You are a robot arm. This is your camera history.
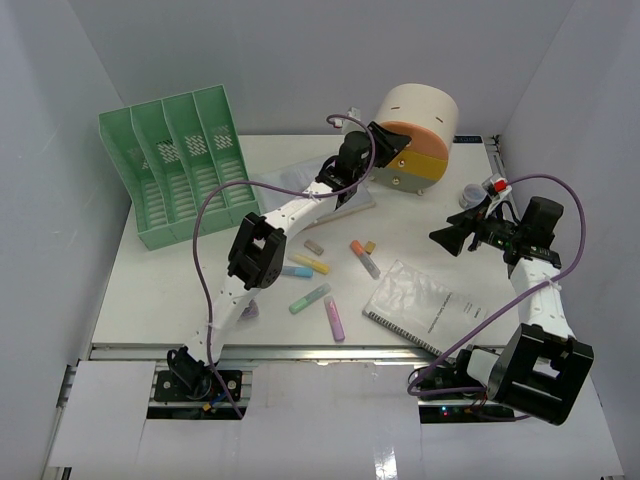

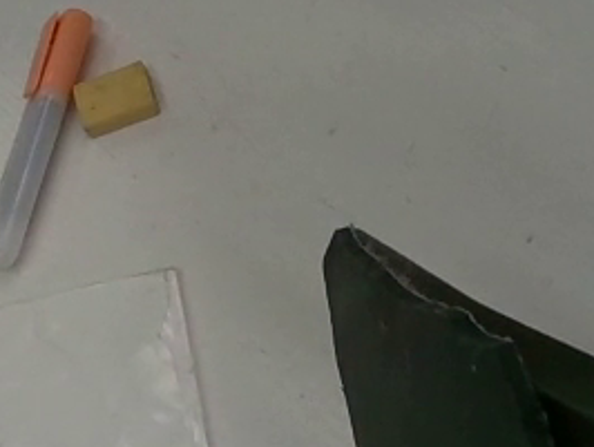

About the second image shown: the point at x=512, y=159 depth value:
33.9 cm
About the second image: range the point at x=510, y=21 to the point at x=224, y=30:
11.5 cm
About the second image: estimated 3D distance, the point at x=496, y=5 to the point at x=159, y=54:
13.9 cm
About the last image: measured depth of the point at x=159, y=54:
37.5 cm
